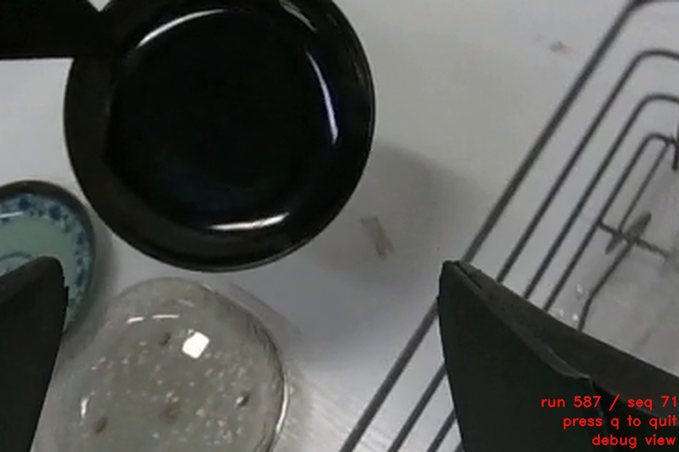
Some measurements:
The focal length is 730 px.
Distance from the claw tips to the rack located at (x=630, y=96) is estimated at 35.2 centimeters.
